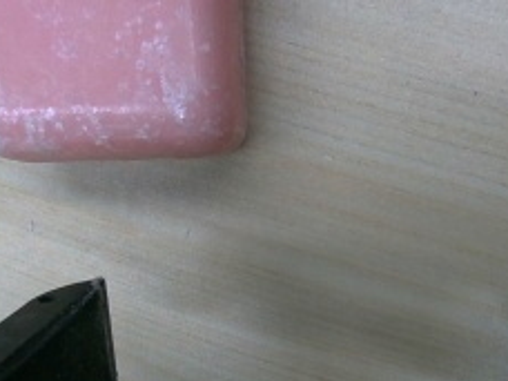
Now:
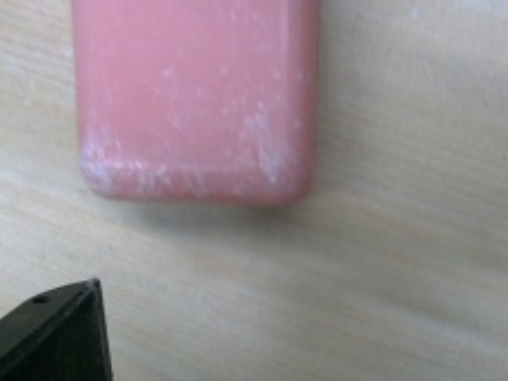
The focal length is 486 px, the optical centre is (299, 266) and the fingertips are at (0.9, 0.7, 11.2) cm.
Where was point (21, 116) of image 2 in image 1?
out of view
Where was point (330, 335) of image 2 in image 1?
[284, 313]
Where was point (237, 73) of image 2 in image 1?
out of view
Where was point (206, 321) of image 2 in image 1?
[142, 303]
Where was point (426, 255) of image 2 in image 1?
[390, 214]
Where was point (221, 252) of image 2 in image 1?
[155, 223]
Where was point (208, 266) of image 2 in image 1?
[141, 239]
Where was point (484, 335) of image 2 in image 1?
[465, 307]
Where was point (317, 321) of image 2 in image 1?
[267, 298]
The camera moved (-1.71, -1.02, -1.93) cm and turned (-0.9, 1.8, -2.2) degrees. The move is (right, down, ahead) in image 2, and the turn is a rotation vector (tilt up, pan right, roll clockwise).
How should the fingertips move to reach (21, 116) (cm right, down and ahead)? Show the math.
Match in image 1: out of view, so can't triangulate
Depth ≈ 13.6 cm
Right of the camera = (x - centre x) × depth / focal length = (21 - 299) × 13.6 / 486 = -7.8 cm
Down from the camera = (y - centre y) × depth / focal length = (116 - 266) × 13.6 / 486 = -4.2 cm
From the fingertips = (right, down, depth) - fingertips = (-7.8, -4.2, 13.6) - (0.9, 0.7, 11.2) = (-8.7, -4.9, 2.4) cm
Between the fingers? no
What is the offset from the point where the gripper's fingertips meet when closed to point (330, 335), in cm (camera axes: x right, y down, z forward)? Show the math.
Match in image 1: (284, 313)
Lens distortion: small
With the camera's turn undone = (284, 313) rotated by (0.9, -1.8, 2.2) degrees = (267, 304)
Shift in x = 267 - 330 = -63 px
Pixels from centre = 267 - 299 = -32 px
Depth = (focal length × move right - pixels from centre × move ahead) / shift = (486 × (-1.71) - (-32) × (-1.93)) / (-63) = (-831.06 - 61.76) / (-63) = -892.82 / (-63) = 14.2 cm
Right of the camera = (x - centre x) × depth / focal length = (330 - 299) × 14.2 / 486 = 0.9 cm
Down from the camera = (y - centre y) × depth / focal length = (335 - 266) × 14.2 / 486 = 2.0 cm
From the fingertips = (right, down, depth) - fingertips = (0.9, 2.0, 14.2) - (0.9, 0.7, 11.2) = (0.0, 1.3, 3.0) cm
Between the fingers? no
